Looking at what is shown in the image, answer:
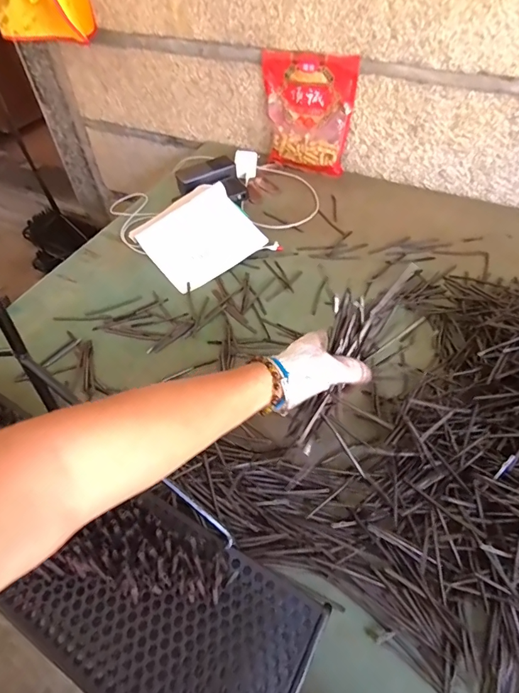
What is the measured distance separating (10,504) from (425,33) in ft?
3.091

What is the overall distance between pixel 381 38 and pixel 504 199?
0.411 metres

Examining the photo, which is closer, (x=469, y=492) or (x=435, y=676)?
(x=435, y=676)

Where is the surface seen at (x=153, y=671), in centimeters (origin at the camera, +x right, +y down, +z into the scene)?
(-8.5, 25.9, 32.3)

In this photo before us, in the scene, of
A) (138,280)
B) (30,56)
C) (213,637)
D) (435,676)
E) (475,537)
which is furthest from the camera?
(30,56)

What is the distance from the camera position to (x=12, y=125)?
2162 millimetres

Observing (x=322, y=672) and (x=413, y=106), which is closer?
(x=322, y=672)

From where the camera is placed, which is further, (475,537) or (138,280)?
(138,280)

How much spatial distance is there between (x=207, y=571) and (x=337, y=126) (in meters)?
0.900

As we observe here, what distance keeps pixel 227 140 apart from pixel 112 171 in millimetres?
513

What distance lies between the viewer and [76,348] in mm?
646

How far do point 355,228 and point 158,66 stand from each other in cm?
67.5

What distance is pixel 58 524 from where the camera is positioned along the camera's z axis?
0.774 feet

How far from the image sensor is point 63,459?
0.235 meters

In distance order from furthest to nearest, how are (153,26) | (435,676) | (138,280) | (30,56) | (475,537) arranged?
(30,56)
(153,26)
(138,280)
(475,537)
(435,676)

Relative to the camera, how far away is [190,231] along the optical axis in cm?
78.3

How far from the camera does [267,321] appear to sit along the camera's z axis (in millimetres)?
677

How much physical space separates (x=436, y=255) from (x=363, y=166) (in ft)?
1.066

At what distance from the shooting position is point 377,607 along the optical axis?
0.410 meters

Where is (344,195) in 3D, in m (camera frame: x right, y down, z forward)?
(0.190, -0.338, 0.907)

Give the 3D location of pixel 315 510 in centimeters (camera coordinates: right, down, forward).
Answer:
(6.5, 18.9, 46.6)

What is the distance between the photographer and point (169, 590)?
358mm

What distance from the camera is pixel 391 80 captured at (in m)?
0.812
